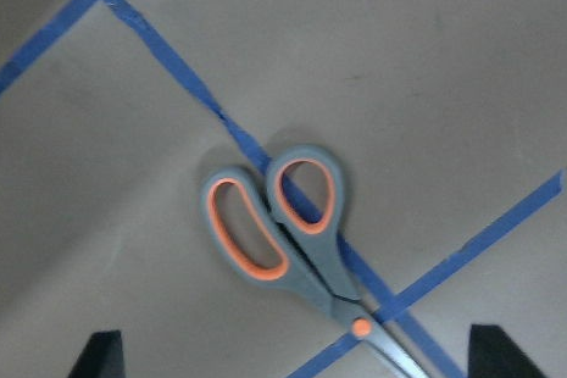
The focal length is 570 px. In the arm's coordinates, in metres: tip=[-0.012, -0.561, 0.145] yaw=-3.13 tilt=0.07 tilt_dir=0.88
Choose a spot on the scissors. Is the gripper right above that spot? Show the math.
Scissors: pixel (311, 270)
Where the gripper would land: (284, 201)
Gap right in the image ~ 0.015 m
Gap up in the image ~ -0.041 m
Image right, in the arm's axes = (cos(yaw), sin(yaw)) = (cos(-3.13), sin(-3.13)) = (-1.000, -0.012)
Image up, in the arm's axes = (-sin(yaw), cos(yaw)) = (0.012, -1.000)
Move = gap right * image right + gap up * image up = 0.015 * (-1.000, -0.012) + (-0.041) * (0.012, -1.000) = (-0.015, 0.041) m
Goal = tip + move = (-0.012, -0.561) + (-0.015, 0.041) = (-0.027, -0.520) m
Distance to move = sqrt((-0.015)**2 + 0.041**2) = 0.044 m
Lined up (within 0.02 m)? 0.044 >= 0.02, so no
